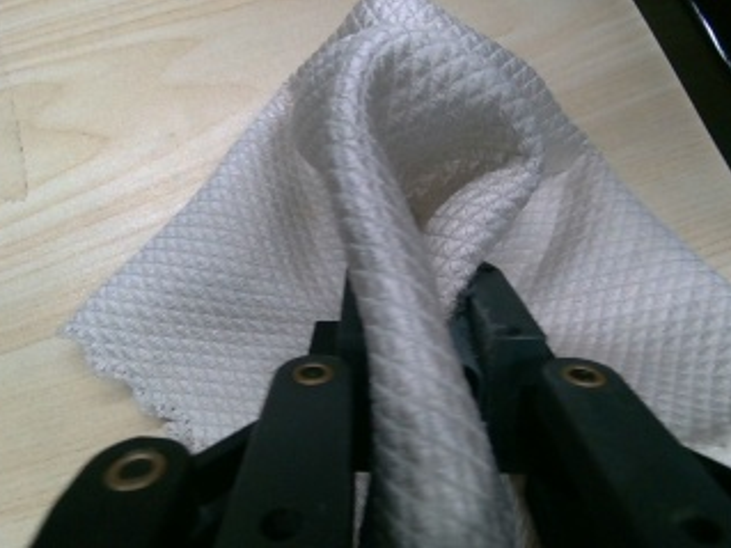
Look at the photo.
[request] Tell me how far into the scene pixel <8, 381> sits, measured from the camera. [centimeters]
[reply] Close to 11.9 centimetres.
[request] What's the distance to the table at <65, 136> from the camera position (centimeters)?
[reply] It's about 13.5 centimetres away.
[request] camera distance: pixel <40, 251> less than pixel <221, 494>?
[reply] no
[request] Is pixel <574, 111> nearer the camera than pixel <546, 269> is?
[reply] no
